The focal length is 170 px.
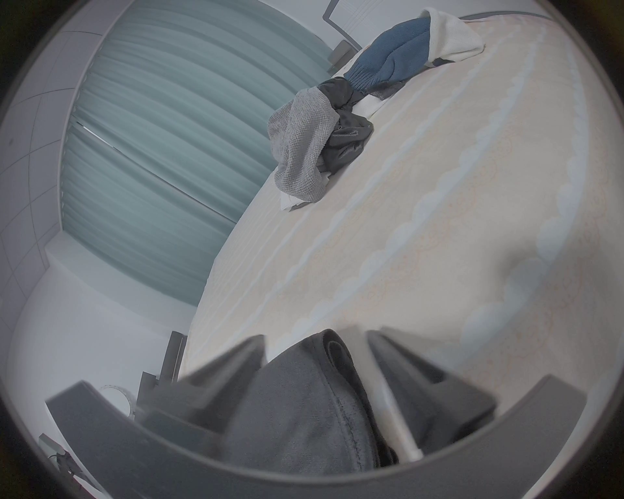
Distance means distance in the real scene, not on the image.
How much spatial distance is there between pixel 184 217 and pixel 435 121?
6.108ft

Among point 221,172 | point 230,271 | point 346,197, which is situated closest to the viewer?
point 346,197

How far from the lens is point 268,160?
1264mm

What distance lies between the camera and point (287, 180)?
22.4 centimetres

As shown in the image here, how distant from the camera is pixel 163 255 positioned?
5.087 ft

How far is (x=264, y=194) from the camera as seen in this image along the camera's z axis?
0.797 metres

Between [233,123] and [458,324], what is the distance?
156.4 centimetres

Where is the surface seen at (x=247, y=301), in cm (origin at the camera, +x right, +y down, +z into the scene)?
(-11.3, 9.1, 28.0)

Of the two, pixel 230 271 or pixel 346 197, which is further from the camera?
pixel 230 271

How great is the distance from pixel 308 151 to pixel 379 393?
0.824ft

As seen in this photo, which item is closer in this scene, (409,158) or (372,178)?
(409,158)

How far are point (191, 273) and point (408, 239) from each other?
228.8cm

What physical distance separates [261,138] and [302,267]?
54.18 inches

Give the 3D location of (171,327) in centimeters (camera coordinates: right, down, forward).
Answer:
(-187.8, 102.4, 171.5)

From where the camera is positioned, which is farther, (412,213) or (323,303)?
(323,303)

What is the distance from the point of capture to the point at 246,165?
1252 millimetres

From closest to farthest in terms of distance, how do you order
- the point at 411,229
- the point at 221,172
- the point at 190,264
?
the point at 411,229 → the point at 221,172 → the point at 190,264

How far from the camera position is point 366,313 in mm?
106

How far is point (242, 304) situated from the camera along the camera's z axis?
0.969 ft

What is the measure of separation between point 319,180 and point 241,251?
1.332 ft

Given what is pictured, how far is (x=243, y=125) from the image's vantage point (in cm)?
106.7

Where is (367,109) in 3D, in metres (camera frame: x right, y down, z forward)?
(0.107, -0.273, 0.260)

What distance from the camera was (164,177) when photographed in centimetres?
112.2
